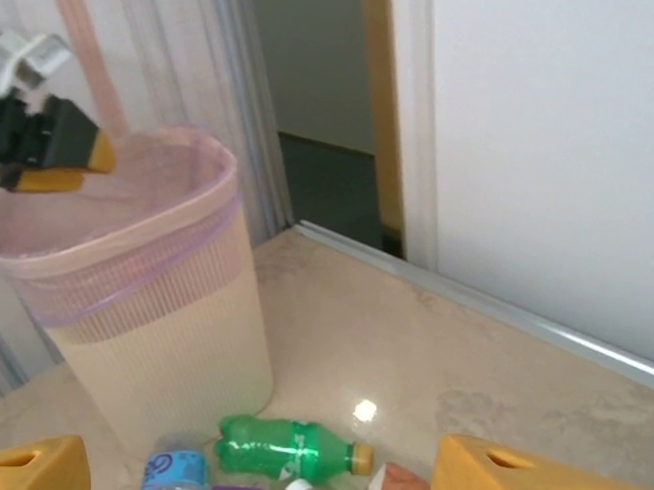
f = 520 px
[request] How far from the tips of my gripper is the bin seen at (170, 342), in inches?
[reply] ~16.9 in.
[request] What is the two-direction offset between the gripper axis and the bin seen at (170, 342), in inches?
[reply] Left 3.6 in; down 8.6 in.
